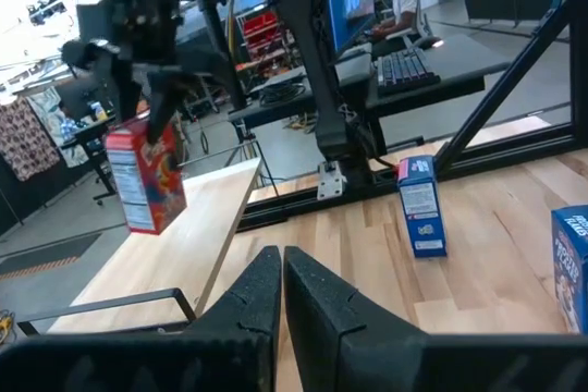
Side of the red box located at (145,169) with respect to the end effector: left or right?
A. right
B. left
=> B
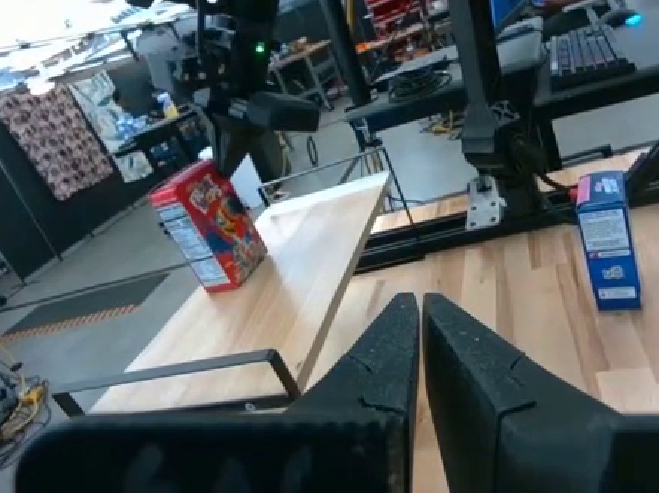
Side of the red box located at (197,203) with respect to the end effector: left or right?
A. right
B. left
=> B
